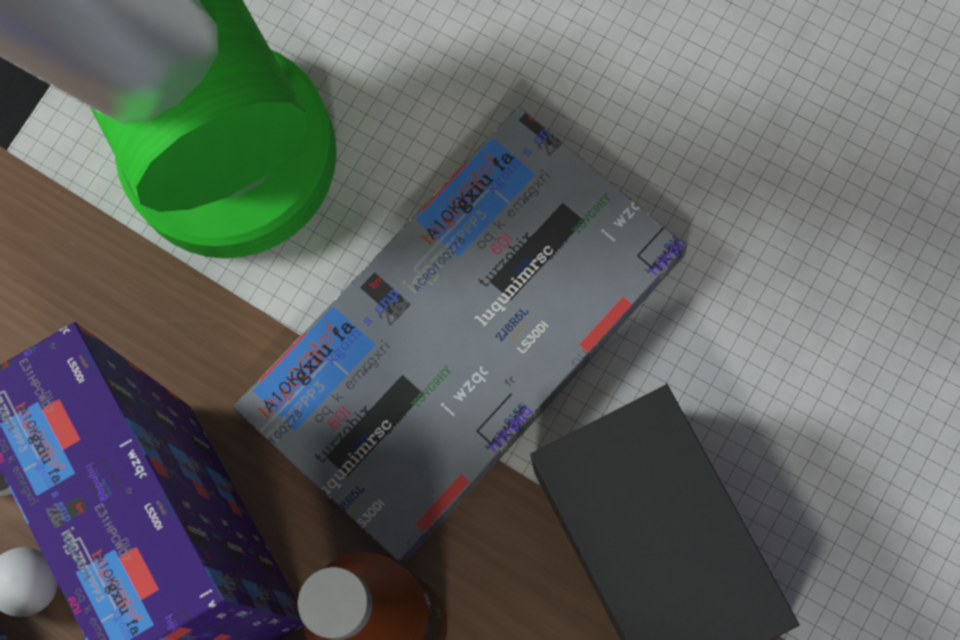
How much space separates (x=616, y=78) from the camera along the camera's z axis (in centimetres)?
95.4

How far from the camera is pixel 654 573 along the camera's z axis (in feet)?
2.640

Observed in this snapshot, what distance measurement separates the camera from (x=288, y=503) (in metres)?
0.903

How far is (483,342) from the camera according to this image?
894mm

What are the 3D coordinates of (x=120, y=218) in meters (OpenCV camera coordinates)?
(-0.225, -0.064, 0.954)

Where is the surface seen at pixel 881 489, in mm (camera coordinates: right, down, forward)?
(233, 98, 882)

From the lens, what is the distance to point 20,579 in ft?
2.831

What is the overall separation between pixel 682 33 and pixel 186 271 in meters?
0.344

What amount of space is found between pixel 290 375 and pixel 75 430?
0.699 feet

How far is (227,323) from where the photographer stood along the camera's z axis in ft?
3.057

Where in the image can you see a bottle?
(370,602)

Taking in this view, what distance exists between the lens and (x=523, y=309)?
2.944ft

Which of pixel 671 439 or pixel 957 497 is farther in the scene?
pixel 957 497

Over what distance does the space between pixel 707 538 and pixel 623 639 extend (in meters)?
0.075

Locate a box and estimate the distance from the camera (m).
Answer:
(659, 528), 0.810 m

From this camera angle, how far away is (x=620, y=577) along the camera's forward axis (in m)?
0.805

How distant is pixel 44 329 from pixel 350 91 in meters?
0.241

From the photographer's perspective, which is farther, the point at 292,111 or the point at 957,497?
the point at 957,497
